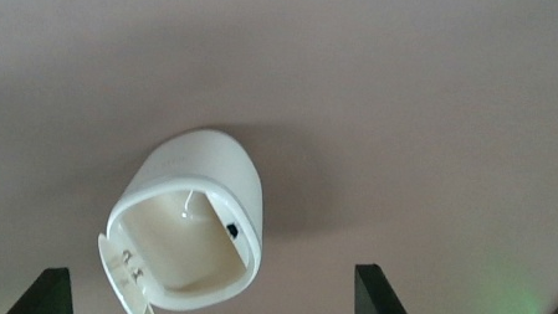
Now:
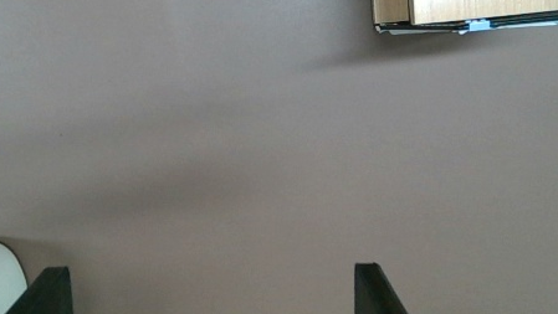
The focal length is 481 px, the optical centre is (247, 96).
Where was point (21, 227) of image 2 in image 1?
[241, 109]
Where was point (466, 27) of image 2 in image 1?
out of view
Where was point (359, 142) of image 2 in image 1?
out of view
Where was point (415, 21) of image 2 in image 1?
out of view
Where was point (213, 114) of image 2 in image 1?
out of view
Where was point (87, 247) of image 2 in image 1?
[326, 122]
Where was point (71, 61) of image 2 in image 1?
out of view
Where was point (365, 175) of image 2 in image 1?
out of view
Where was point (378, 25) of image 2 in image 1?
out of view
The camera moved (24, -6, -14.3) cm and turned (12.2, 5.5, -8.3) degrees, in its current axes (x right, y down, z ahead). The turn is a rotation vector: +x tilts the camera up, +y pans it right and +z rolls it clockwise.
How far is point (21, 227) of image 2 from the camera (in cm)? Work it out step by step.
In image 1: (241, 109)
Lens distortion: small
With the camera's turn undone = (241, 109) rotated by (-12.2, -5.5, 8.3) degrees = (184, 209)
Parallax in x = 184 - 21 = 163 px
Pixels from centre = 184 - 247 = -63 px
Depth = (focal length · move right - pixels from centre · move ahead) / parallax = (481 · 24 - (-63) · (-14.3)) / 163 = (11544 - 900.9) / 163 = 10643.1 / 163 = 65.3 cm
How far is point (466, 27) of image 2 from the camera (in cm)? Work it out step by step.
In image 1: out of view, so can't triangulate
Estimated depth ≈ 36.6 cm
